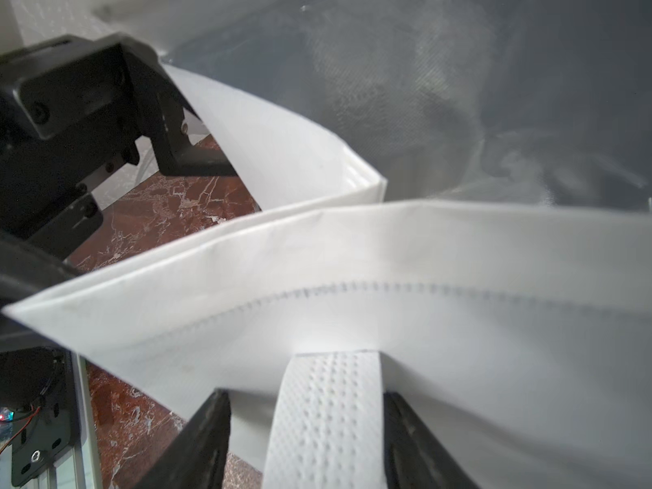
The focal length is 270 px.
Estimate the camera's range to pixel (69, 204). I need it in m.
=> 0.119
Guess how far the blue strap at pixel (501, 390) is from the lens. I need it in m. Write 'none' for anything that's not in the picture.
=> none
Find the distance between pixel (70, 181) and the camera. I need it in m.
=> 0.121
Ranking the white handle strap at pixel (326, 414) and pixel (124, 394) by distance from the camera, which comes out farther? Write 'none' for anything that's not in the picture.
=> pixel (124, 394)
